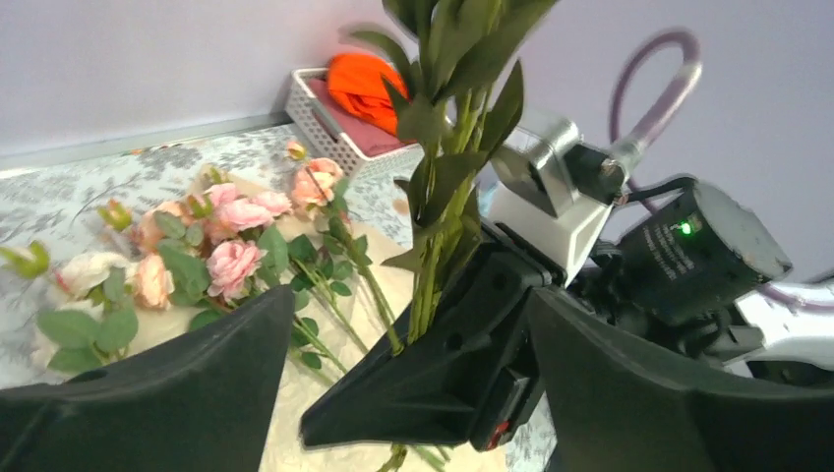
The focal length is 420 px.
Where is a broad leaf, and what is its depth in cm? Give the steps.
Location: (71, 328)
Edge pixels: (68, 310), (68, 347)
Span in pixels = 347 - 310 = 37 px
Actual span ~ 3.4 cm
Distance from the camera = focal length * actual span / span in pixels = 420 * 3.4 / 37 = 38.6 cm
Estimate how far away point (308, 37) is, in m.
0.67
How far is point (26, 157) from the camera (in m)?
0.49
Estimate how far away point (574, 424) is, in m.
0.11
